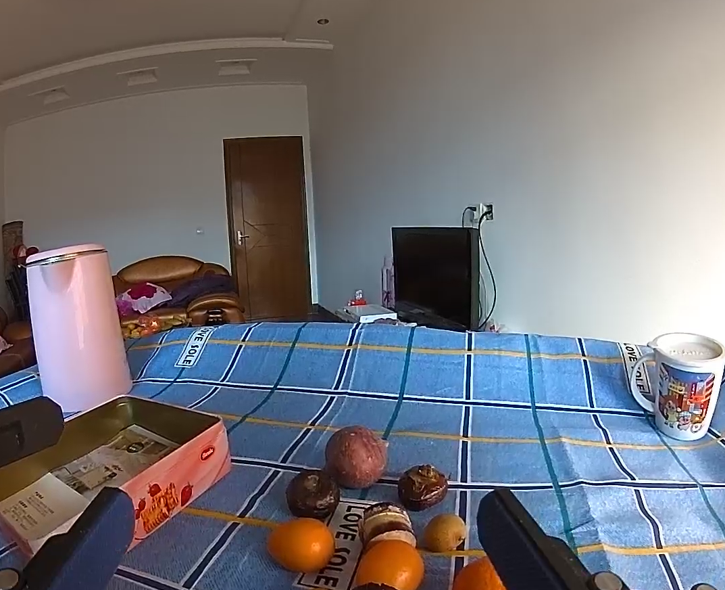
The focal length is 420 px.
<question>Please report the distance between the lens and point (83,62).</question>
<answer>2.73 metres</answer>
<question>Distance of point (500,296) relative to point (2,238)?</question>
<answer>4.62 metres</answer>
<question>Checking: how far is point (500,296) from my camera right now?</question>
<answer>1.79 metres</answer>
